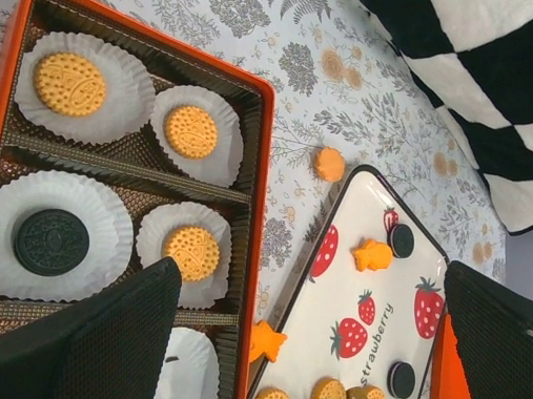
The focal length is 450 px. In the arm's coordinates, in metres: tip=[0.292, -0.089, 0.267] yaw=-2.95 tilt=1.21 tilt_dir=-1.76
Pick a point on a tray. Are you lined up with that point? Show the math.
Tray: pixel (18, 141)
Going straight down, the gripper lands at: (72, 276)
Error right in the image ≈ -0.049 m
Error up in the image ≈ 0.082 m
Image right, in the arm's axes = (cos(yaw), sin(yaw)) = (cos(-2.95), sin(-2.95)) = (-0.982, -0.190)
Image up, in the arm's axes = (-sin(yaw), cos(yaw)) = (0.190, -0.982)
Move = error right × image right + error up × image up = -0.049 × (-0.982, -0.190) + 0.082 × (0.190, -0.982) = (0.064, -0.071) m
New position = tip + move = (0.292, -0.089) + (0.064, -0.071) = (0.356, -0.160) m
Distance to move = √(0.064² + (-0.071)²) = 0.096 m
Lined up (within 0.02 m)? 0.096 ≥ 0.02, so no
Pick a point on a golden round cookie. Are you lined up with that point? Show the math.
Golden round cookie: pixel (70, 85)
Going straight down, the gripper lands at: (72, 276)
Error right in the image ≈ -0.016 m
Error up in the image ≈ 0.139 m
Image right, in the arm's axes = (cos(yaw), sin(yaw)) = (cos(-2.95), sin(-2.95)) = (-0.982, -0.190)
Image up, in the arm's axes = (-sin(yaw), cos(yaw)) = (0.190, -0.982)
Move = error right × image right + error up × image up = -0.016 × (-0.982, -0.190) + 0.139 × (0.190, -0.982) = (0.042, -0.133) m
New position = tip + move = (0.292, -0.089) + (0.042, -0.133) = (0.334, -0.222) m
Distance to move = √(0.042² + (-0.133)²) = 0.139 m
Lined up (within 0.02 m)? 0.139 ≥ 0.02, so no
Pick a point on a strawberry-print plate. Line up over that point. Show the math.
Strawberry-print plate: pixel (362, 319)
Going straight down, the gripper lands at: (72, 276)
Error right in the image ≈ 0.334 m
Error up in the image ≈ -0.043 m
Image right, in the arm's axes = (cos(yaw), sin(yaw)) = (cos(-2.95), sin(-2.95)) = (-0.982, -0.190)
Image up, in the arm's axes = (-sin(yaw), cos(yaw)) = (0.190, -0.982)
Move = error right × image right + error up × image up = 0.334 × (-0.982, -0.190) + (-0.043) × (0.190, -0.982) = (-0.336, -0.021) m
New position = tip + move = (0.292, -0.089) + (-0.336, -0.021) = (-0.044, -0.110) m
Distance to move = √((-0.336)² + (-0.021)²) = 0.337 m
Lined up already (within 0.02 m)? 0.337 ≥ 0.02, so no
